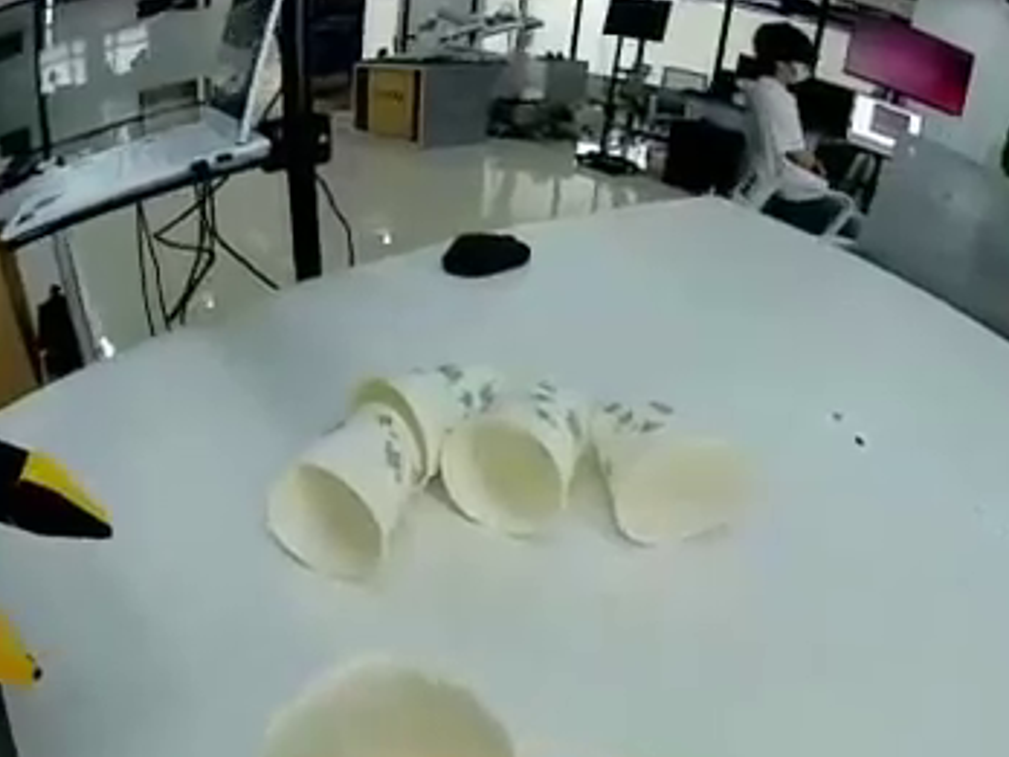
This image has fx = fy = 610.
Operator: For a 26 mm opening, is the paper cup @ (x=334, y=509) narrow enough? True or false?
Robot: False
Operator: Find the distance between the paper cup @ (x=334, y=509) and the camera.
Robot: 293 mm
